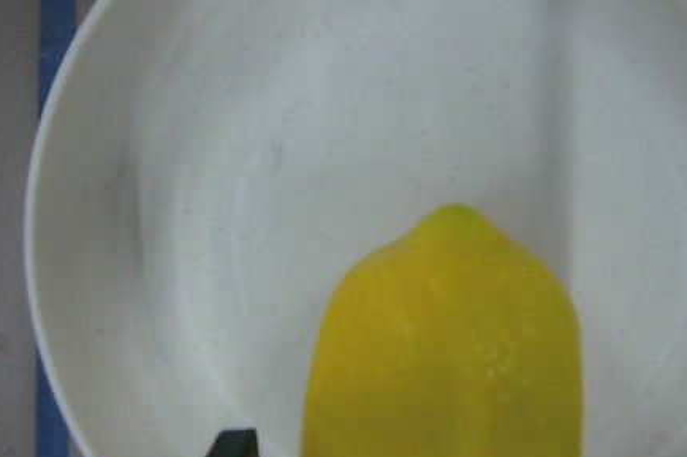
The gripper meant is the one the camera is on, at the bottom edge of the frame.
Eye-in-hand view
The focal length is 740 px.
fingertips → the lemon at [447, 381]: 34 millimeters
